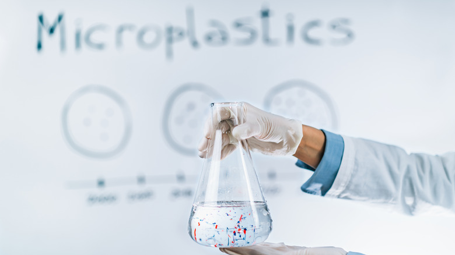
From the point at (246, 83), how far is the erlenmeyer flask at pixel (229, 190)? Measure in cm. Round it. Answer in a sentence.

The Euclidean distance from the point at (246, 83) to the erlenmeyer flask at pixel (229, 190) measures 55 cm.

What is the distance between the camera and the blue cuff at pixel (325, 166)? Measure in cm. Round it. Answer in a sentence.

The blue cuff at pixel (325, 166) has a depth from the camera of 80 cm.

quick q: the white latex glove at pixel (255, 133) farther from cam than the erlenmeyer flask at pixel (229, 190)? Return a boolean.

true

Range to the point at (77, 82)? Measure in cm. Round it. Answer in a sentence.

The point at (77, 82) is at a depth of 112 cm.

